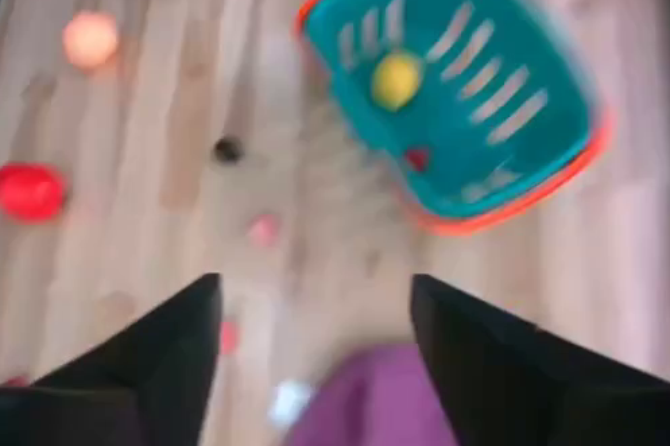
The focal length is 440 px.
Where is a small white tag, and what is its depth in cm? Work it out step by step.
Location: (295, 392)
Edge pixels: (273, 424), (300, 382)
Span in the image = sqrt((300 - 273)**2 + (424 - 382)**2) = 50 px
Physical span ~ 4.2 cm
Depth = focal length * physical span / span in the image = 440 * 4.2 / 50 = 37.0 cm
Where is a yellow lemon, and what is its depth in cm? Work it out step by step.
Location: (398, 76)
Edge pixels: (375, 100), (417, 58)
Span in the image = sqrt((417 - 375)**2 + (100 - 58)**2) = 59 px
Physical span ~ 5.4 cm
Depth = focal length * physical span / span in the image = 440 * 5.4 / 59 = 40.3 cm
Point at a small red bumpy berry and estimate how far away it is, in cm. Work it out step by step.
Location: (26, 183)
Edge pixels: (28, 163), (28, 221)
Span in the image = 221 - 163 = 58 px
Physical span ~ 5.5 cm
Depth = focal length * physical span / span in the image = 440 * 5.5 / 58 = 41.7 cm
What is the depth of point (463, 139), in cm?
41.9
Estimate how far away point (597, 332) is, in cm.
37.0
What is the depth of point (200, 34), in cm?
47.5
